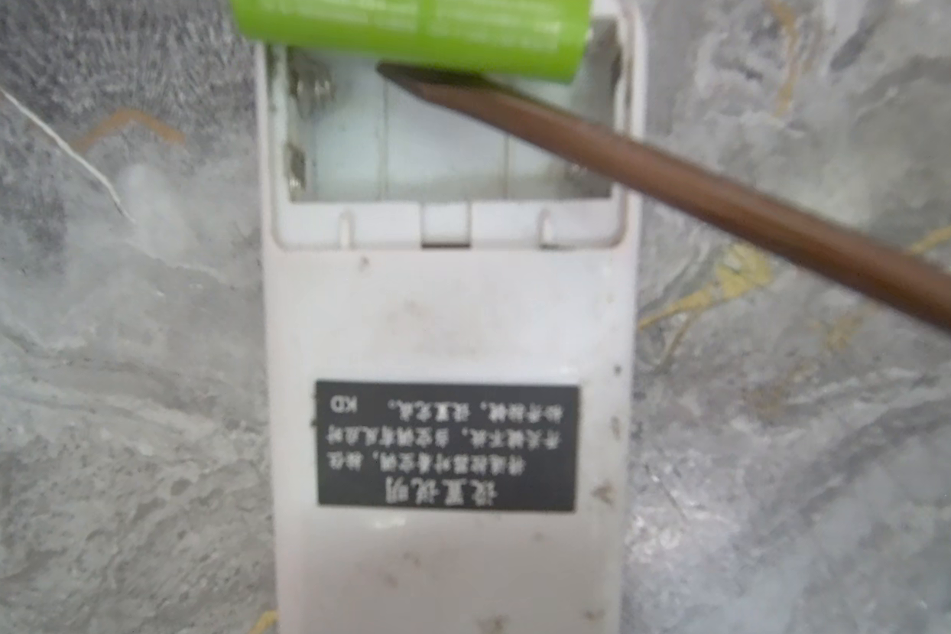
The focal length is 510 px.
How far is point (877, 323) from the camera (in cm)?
8.4
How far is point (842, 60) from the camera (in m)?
0.08
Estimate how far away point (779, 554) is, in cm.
9.1
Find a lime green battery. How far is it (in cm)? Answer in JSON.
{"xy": [408, 8], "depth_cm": 6.1}
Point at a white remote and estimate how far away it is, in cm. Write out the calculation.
Pixel: (441, 310)
Opposite edges: (270, 437), (628, 437)
Size in pixels = 628 - 270 = 358 px
Real size ≈ 5.1 cm
Distance from the camera = focal length × real size / size in pixels = 510 × 5.1 / 358 = 7.3 cm
